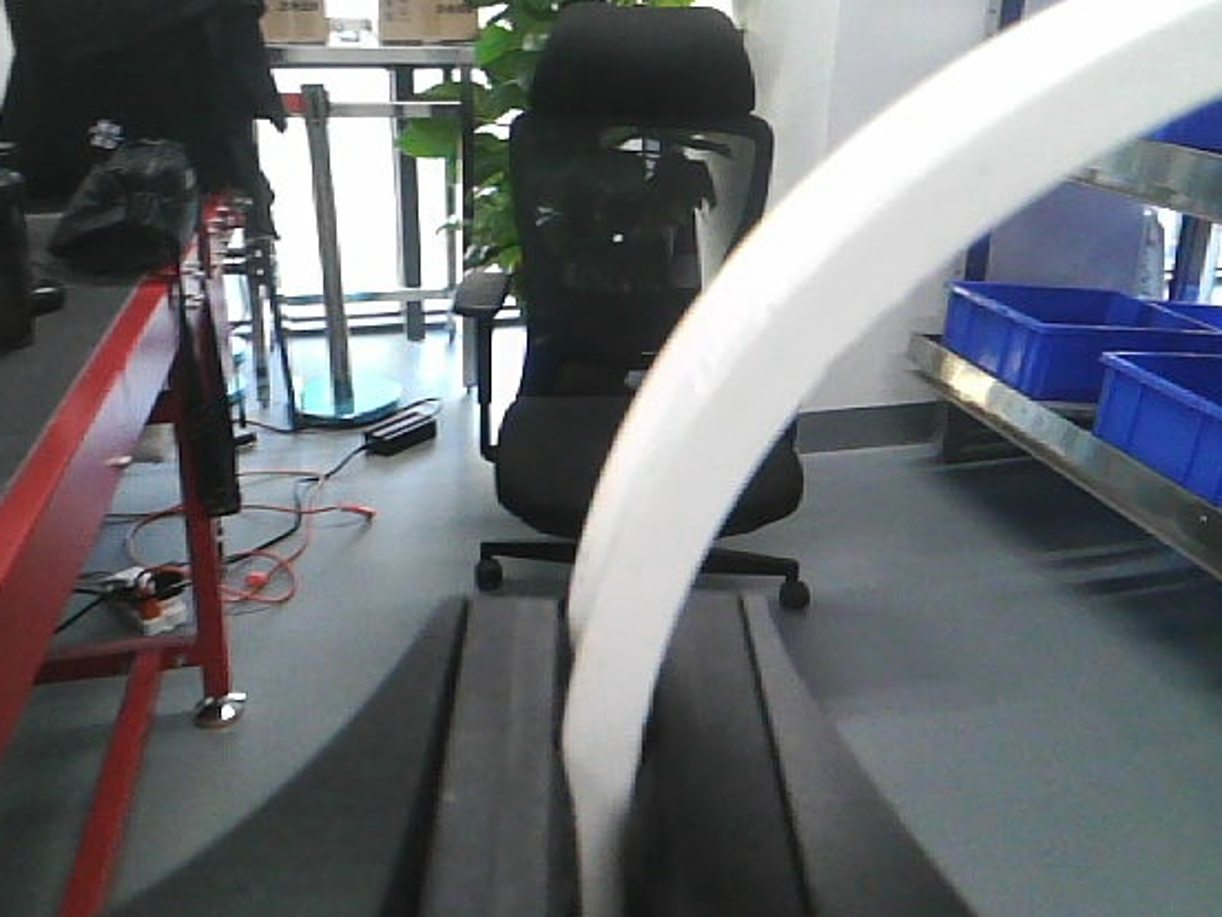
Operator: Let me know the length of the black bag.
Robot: 8.3 inches end to end.
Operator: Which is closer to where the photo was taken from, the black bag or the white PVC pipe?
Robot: I'd say the white PVC pipe.
